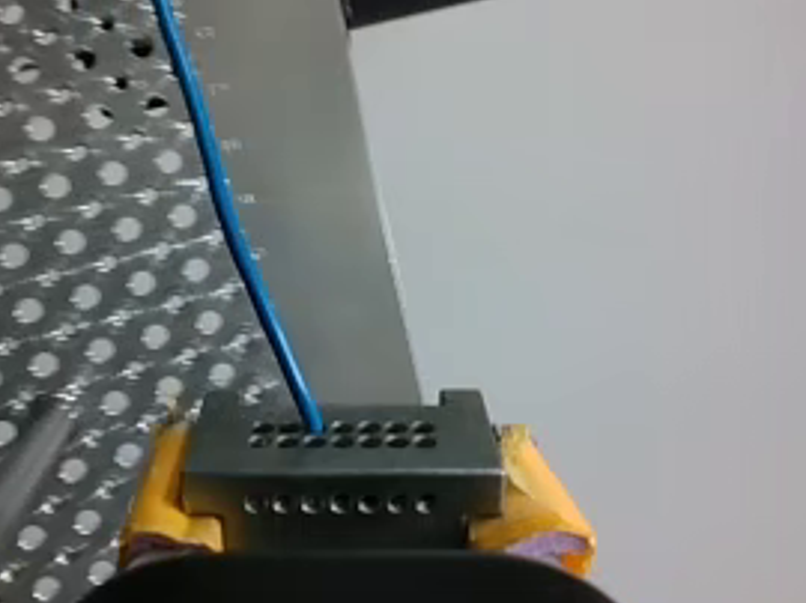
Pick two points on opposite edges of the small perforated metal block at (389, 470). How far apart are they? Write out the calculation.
Real span ~ 4.0 cm
Opposite edges: (186, 470), (500, 470)
Span in the image = 500 - 186 = 314 px
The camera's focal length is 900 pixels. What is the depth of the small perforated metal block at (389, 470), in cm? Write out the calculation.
Distance from the camera = focal length * real span / span in the image = 900 * 4.0 / 314 = 11.5 cm
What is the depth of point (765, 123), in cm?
38.8
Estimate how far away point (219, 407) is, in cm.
12.8
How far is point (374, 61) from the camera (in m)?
0.360
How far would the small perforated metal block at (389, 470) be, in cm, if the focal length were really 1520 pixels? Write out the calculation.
Distance from the camera = focal length * real span / span in the image = 1520 * 4.0 / 314 = 19.4 cm
